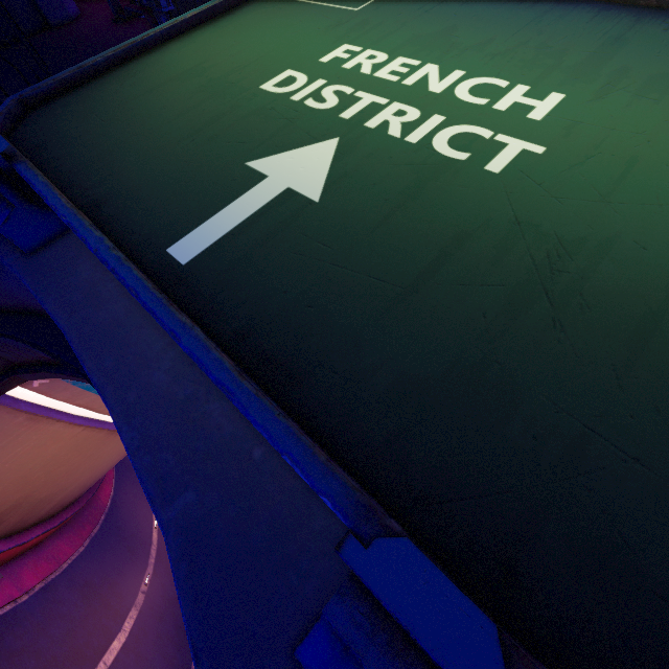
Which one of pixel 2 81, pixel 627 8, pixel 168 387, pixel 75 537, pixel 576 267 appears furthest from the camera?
pixel 75 537

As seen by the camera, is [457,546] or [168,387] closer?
[457,546]

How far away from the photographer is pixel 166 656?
18734mm

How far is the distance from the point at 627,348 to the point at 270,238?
2.17m

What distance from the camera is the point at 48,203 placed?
2.73 metres

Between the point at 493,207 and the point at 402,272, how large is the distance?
82 centimetres

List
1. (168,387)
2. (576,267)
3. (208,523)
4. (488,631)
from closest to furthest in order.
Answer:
1. (488,631)
2. (576,267)
3. (208,523)
4. (168,387)

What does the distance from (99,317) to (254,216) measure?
1.83m

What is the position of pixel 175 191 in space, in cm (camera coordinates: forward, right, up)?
(283, -135, 121)

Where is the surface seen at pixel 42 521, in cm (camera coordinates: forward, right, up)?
(1698, -1483, -947)

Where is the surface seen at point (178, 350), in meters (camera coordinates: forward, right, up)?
(2.79, -1.31, -0.14)

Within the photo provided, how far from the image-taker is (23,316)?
22.5 ft

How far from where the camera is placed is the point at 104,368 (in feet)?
9.19

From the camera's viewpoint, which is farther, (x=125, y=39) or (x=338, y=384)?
(x=125, y=39)

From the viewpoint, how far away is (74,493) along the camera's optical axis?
17.8m

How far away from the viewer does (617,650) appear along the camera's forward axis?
44.5 inches

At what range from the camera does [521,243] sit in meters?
2.07

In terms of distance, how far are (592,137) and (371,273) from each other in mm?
2041

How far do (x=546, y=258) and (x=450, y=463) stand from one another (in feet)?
4.46

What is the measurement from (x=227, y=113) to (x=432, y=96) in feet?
6.63

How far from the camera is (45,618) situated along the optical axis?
15.0 m

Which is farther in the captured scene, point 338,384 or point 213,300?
point 213,300

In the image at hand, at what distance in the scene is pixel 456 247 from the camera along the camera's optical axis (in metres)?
2.12
